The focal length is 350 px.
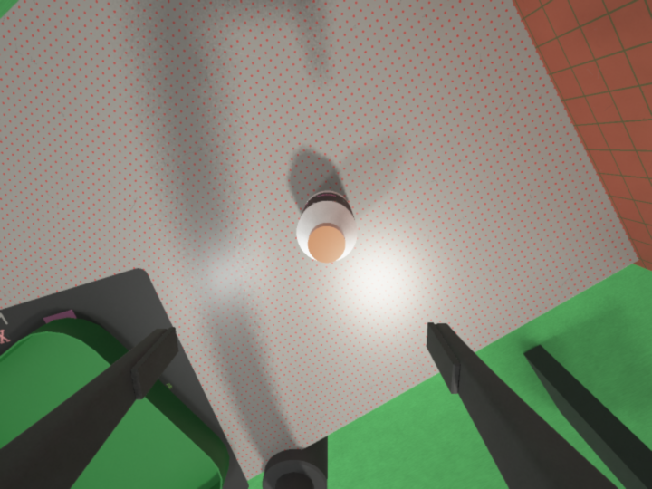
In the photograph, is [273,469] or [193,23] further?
[273,469]

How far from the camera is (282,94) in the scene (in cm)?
35.5

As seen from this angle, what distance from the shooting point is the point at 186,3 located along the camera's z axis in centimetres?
33.3

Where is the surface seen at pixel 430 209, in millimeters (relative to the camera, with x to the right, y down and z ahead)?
(116, -39, 386)

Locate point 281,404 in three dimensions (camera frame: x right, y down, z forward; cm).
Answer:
(-5.9, 21.2, 46.0)

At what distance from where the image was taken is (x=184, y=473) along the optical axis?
0.490 metres

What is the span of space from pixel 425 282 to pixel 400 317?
0.053 m

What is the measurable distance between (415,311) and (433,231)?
0.333ft

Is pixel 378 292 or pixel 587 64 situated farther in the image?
pixel 378 292

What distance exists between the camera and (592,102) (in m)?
0.317

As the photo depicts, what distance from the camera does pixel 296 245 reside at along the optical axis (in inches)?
15.71

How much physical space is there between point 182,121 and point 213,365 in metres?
0.295

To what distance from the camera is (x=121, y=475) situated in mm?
492

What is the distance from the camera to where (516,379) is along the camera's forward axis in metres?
1.375

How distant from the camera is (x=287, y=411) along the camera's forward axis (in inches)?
18.22

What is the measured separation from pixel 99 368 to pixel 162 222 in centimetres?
21.7

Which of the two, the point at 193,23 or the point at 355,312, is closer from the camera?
the point at 193,23
